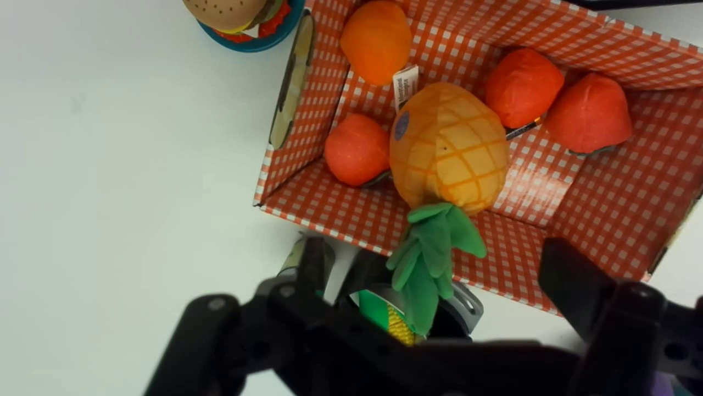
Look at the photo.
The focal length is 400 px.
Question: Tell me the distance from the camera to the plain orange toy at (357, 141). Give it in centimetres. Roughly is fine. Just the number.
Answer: 30

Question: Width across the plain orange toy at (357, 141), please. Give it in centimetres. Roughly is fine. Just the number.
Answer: 5

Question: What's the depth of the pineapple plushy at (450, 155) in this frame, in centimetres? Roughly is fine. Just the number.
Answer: 25

